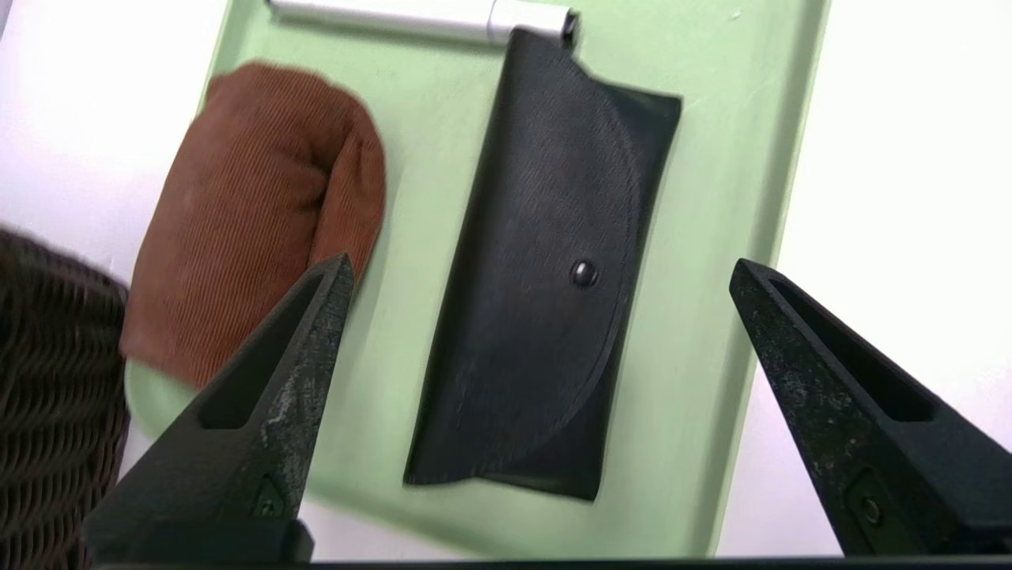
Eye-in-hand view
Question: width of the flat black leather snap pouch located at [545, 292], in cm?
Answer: ~6.6cm

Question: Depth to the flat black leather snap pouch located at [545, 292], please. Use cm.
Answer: ~17.8cm

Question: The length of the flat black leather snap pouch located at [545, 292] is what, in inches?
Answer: ~5.8in

